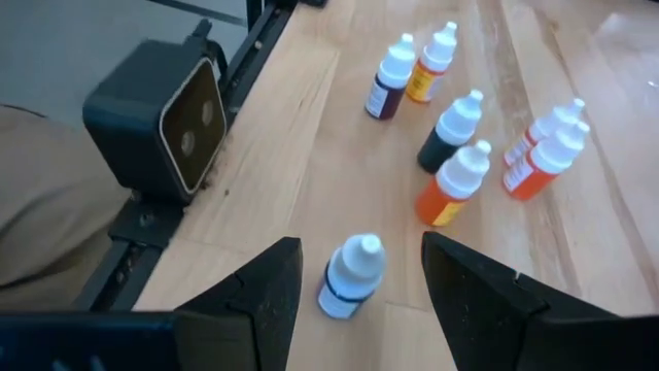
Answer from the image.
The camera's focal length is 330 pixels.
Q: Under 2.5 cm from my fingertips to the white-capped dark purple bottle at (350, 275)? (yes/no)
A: Yes
